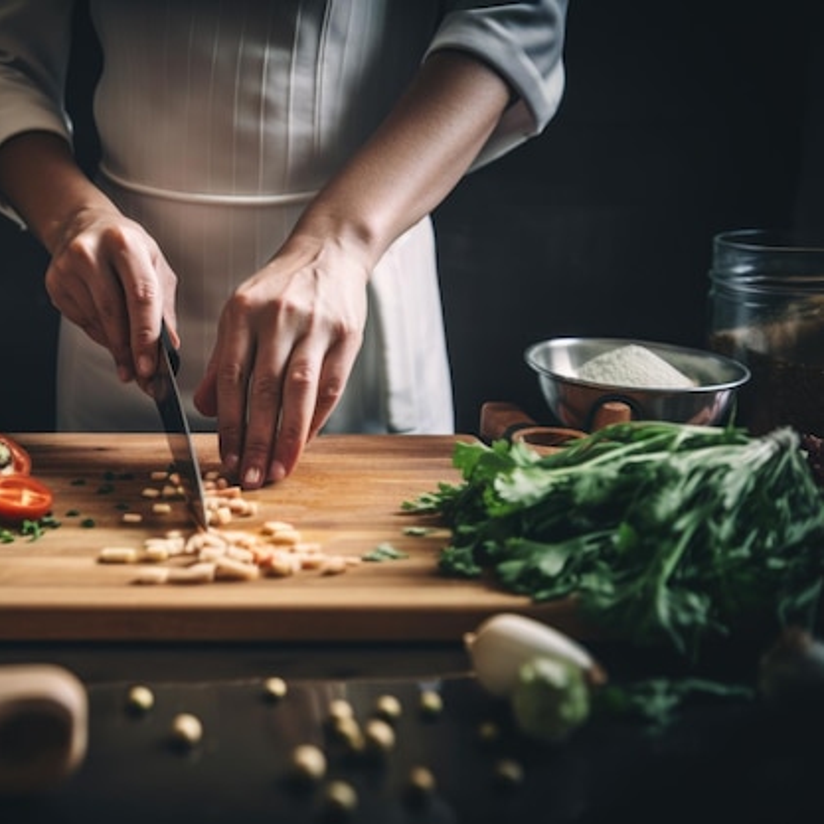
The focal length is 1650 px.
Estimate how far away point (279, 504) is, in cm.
115.8
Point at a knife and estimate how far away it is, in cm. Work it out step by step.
Location: (178, 427)
Opposite edges: (163, 325), (200, 528)
Span in pixels = sqrt((200 - 163)^2 + (528 - 325)^2) = 206 px
Real span ≈ 14.4 cm
Depth = focal length * real span / span in pixels = 1650 * 14.4 / 206 = 115.3 cm
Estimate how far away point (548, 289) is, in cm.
163.6
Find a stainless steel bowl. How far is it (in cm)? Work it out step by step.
Location: (637, 400)
Opposite edges: (524, 360), (745, 382)
Span in pixels = sqrt((745 - 524)^2 + (382 - 360)^2) = 222 px
Real span ≈ 16.4 cm
Depth = focal length * real span / span in pixels = 1650 * 16.4 / 222 = 121.9 cm
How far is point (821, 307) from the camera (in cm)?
128.6
